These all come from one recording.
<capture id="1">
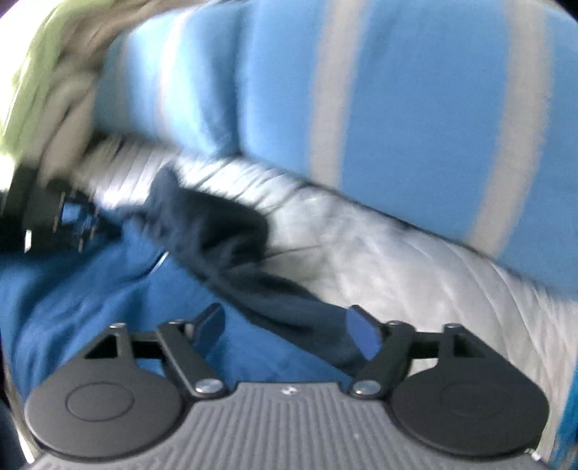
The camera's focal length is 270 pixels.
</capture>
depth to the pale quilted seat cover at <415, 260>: 27.2 centimeters
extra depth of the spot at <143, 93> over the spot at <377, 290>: 17.9 centimeters
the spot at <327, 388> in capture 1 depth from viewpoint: 5.7 centimeters
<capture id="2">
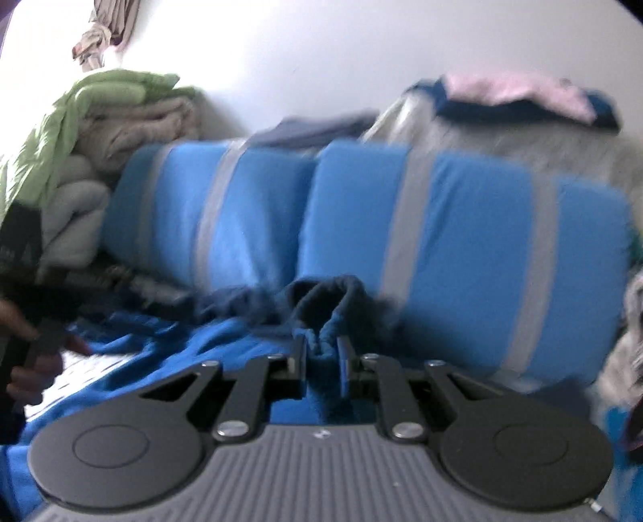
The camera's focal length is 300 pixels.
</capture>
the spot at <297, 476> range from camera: 4.4 centimeters
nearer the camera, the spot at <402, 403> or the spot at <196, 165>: the spot at <402, 403>
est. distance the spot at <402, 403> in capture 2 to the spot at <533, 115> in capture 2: 54.5 centimeters
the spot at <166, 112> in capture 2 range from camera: 79.9 centimeters
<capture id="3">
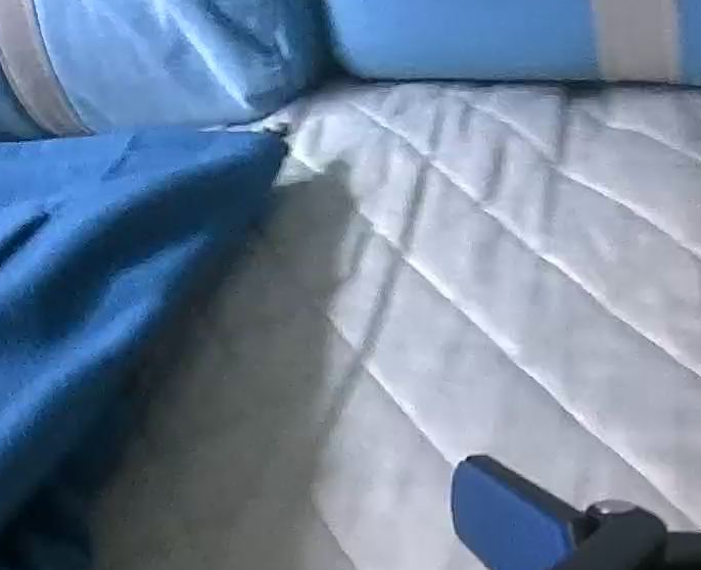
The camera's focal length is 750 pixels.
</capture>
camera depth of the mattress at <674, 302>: 27.3 centimeters
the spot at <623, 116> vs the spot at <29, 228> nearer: the spot at <29, 228>
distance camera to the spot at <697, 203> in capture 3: 31.1 centimeters
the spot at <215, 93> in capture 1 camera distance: 38.4 centimeters
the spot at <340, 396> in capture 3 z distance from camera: 28.1 centimeters
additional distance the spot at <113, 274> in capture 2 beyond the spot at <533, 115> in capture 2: 27.9 centimeters
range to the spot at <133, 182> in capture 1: 48.7 centimeters
